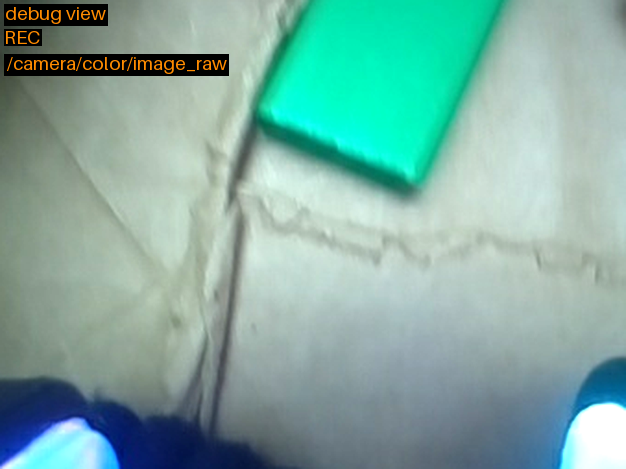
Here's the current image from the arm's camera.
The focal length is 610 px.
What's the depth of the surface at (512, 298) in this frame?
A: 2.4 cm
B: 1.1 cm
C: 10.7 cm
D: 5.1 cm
C
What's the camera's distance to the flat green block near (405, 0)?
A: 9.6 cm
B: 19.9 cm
A
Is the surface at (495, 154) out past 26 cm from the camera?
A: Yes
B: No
B
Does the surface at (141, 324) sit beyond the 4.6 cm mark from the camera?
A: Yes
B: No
A
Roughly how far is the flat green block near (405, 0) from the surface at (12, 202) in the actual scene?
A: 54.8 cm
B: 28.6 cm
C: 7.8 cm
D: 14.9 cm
C
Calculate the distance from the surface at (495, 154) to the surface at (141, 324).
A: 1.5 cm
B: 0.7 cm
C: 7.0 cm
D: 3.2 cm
C
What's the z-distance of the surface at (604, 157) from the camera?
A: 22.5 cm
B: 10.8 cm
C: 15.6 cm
B
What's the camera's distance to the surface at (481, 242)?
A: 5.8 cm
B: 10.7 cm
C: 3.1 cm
B
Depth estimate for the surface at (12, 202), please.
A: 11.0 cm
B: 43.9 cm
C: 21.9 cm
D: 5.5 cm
A
